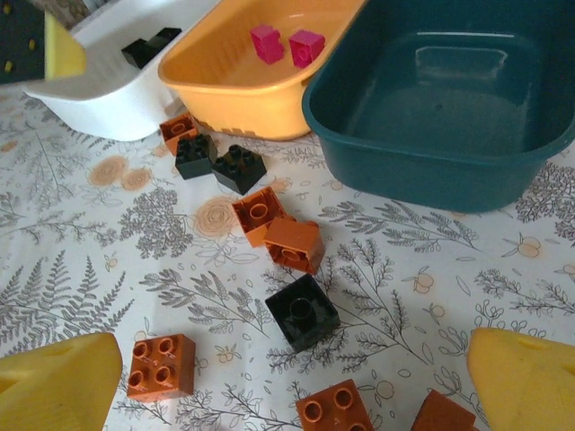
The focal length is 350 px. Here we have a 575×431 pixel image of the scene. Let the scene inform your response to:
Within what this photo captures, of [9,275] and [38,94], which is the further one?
[38,94]

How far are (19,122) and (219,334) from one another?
42.6 centimetres

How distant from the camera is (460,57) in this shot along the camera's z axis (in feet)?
1.095

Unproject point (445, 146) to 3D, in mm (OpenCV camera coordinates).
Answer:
(122, -54, 274)

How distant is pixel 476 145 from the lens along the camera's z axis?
26.7 cm

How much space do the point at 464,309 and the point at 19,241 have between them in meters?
0.368

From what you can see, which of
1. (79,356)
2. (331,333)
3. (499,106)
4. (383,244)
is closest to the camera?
(79,356)

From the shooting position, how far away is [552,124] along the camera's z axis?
0.708ft

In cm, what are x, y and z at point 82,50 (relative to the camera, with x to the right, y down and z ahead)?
(-13.0, -10.3, 21.6)

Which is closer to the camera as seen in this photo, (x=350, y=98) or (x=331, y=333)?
(x=331, y=333)

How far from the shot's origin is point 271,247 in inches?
9.12

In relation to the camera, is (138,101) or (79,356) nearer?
(79,356)

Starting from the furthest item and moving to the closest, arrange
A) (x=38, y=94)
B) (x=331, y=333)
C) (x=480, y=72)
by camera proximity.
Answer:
(x=38, y=94) > (x=480, y=72) > (x=331, y=333)

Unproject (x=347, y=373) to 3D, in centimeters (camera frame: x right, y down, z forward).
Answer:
(3.2, 8.9, 19.6)

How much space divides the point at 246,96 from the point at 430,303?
7.79 inches

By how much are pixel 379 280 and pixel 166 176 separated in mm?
215

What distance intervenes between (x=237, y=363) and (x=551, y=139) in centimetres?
22.8

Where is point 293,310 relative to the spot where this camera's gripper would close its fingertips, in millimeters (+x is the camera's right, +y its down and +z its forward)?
(1, 19, 110)

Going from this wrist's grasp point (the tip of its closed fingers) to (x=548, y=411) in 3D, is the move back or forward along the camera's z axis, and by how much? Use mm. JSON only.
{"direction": "back", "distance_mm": 27}

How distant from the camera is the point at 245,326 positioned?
22.4 cm

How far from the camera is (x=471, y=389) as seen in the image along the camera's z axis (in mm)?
179

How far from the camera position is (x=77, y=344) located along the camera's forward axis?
0.082 m

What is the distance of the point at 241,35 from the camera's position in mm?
401

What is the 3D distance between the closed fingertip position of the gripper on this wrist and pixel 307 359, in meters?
0.122

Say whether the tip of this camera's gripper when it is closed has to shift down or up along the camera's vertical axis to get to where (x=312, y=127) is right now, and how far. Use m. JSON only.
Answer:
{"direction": "up", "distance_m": 0.092}

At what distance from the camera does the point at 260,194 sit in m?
0.259
